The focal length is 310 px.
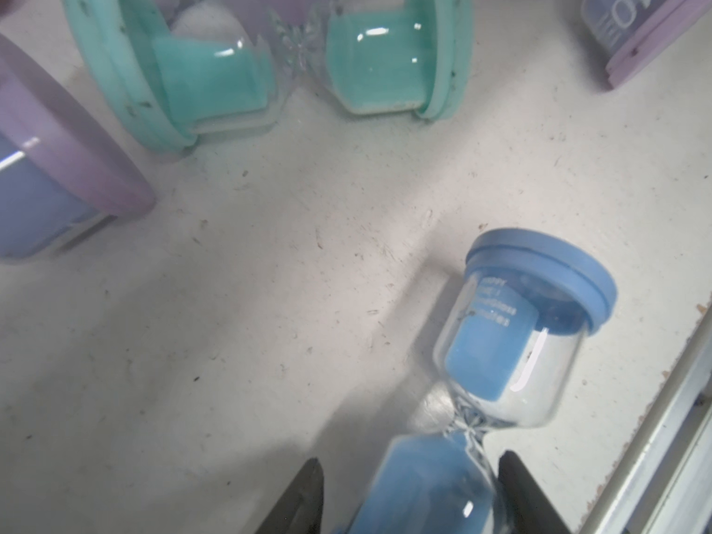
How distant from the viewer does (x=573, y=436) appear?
11.5 centimetres

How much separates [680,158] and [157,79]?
21.6 centimetres

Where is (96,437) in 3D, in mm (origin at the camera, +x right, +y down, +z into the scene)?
(-81, 50, 103)

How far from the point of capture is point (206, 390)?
0.351ft

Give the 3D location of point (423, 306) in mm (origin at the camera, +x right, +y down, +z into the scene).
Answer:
(26, 14, 117)

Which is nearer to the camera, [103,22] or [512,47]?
[103,22]

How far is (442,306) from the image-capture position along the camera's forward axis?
0.385ft

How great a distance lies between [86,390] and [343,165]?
0.364 ft

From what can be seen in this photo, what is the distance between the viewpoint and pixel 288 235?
0.389 ft

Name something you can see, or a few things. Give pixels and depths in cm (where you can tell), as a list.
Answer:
- white tabletop (256, 303): 11.4 cm
- blue-capped glass hourglass (510, 336)

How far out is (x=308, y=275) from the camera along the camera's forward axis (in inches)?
4.60

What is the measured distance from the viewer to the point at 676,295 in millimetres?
129

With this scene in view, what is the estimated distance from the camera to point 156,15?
95 mm

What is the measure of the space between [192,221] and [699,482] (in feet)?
0.739

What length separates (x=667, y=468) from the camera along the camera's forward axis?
4.59 inches

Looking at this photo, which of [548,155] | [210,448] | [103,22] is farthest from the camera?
[548,155]

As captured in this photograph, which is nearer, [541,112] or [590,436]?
[590,436]

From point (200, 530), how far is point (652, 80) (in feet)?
0.843
